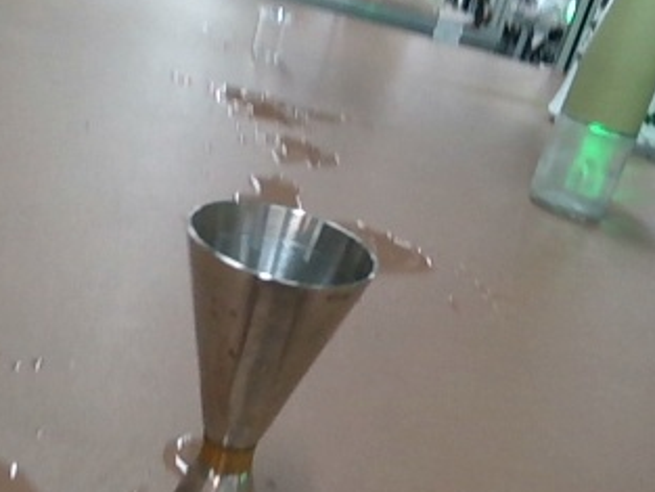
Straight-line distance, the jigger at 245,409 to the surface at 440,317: 278 mm.
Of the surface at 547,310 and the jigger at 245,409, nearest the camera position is the jigger at 245,409.
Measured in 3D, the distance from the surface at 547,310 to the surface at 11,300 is 327 mm.
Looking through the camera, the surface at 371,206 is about 628 mm away.
